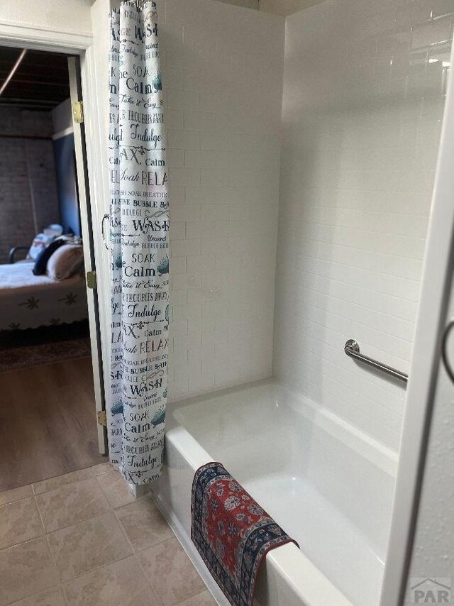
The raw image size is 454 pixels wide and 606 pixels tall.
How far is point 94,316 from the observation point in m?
2.34

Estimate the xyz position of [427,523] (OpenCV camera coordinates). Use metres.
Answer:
(0.29, 0.32, 0.65)

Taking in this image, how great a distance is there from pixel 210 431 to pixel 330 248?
107cm

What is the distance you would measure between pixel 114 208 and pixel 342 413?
1.39m

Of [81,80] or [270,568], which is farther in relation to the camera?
[81,80]

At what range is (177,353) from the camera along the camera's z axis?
7.32 feet

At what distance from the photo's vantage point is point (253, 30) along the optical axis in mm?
2061

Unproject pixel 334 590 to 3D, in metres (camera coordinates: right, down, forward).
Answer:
(0.31, 0.82, 1.28)

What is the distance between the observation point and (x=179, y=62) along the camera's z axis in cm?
193

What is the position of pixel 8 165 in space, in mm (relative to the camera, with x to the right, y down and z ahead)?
(-2969, -1868, 6082)

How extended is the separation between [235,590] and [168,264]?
1229 mm

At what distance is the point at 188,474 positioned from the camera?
6.07 ft

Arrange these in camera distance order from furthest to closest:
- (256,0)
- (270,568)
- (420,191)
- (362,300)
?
1. (256,0)
2. (362,300)
3. (420,191)
4. (270,568)

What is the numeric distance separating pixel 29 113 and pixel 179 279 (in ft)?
17.1

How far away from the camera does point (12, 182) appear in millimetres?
6156

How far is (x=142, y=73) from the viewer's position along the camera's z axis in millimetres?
1754

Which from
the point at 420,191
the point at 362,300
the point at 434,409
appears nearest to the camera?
the point at 434,409

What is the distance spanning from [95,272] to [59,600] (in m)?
1.42

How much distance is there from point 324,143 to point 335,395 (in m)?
1.17

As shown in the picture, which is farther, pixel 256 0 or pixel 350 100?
pixel 256 0

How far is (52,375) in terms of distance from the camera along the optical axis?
3537 mm

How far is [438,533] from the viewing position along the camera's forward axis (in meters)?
0.64

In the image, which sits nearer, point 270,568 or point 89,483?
point 270,568
